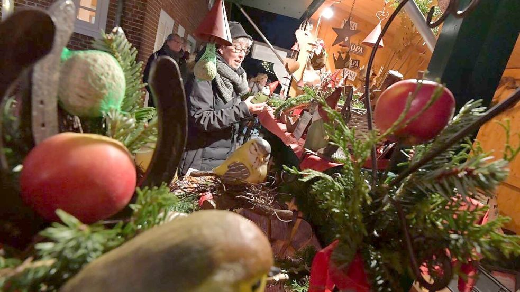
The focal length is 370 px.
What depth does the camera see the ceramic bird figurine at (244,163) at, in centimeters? 57.5cm.
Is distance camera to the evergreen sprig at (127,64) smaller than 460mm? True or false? True.
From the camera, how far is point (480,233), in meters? 0.297m.
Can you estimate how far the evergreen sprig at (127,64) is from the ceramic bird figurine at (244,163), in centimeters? 29.4cm.
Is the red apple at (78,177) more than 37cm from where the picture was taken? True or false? False.
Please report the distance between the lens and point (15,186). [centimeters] 25.8cm.
